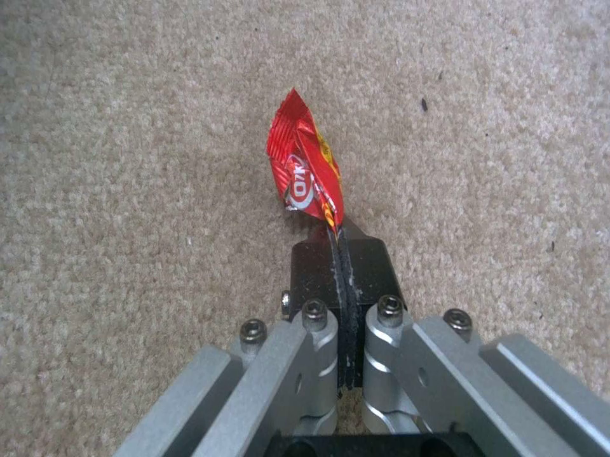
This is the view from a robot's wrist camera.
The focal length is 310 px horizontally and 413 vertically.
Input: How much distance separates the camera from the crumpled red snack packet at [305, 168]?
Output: 11.6 cm.
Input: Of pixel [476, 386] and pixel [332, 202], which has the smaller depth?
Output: Pixel [476, 386].
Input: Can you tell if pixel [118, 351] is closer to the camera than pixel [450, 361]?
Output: No.
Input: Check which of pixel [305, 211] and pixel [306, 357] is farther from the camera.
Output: Pixel [305, 211].
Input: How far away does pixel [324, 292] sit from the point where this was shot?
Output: 9.9 cm.
